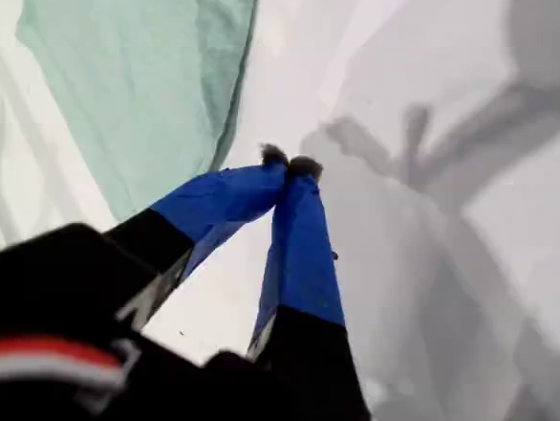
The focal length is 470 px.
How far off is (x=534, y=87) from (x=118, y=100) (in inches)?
9.23

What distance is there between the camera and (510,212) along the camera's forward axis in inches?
5.62

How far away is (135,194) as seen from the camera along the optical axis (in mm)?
288

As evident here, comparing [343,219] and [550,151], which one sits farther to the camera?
[343,219]

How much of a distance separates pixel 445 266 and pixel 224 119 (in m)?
0.125

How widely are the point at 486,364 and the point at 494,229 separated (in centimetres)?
4.4

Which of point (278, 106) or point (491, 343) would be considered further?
point (278, 106)

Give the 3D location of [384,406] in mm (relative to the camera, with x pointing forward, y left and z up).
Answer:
(182, -41, -76)

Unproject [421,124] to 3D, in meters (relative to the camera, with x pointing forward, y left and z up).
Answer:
(0.160, -0.048, 0.029)

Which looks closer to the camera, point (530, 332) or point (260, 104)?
point (530, 332)

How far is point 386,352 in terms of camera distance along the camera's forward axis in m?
0.179

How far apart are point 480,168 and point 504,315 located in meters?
0.046

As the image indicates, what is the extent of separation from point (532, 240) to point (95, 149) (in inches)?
10.98

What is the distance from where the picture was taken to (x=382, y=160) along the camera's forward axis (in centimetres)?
17.1

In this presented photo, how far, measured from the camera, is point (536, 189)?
0.137 m

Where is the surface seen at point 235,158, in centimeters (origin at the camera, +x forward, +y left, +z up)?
(22.7, 2.2, 2.5)

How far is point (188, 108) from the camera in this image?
24.0 centimetres

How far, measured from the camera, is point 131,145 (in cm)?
28.6

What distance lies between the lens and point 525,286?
14.2cm

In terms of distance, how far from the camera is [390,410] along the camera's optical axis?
0.181 metres

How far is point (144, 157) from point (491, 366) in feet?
0.684
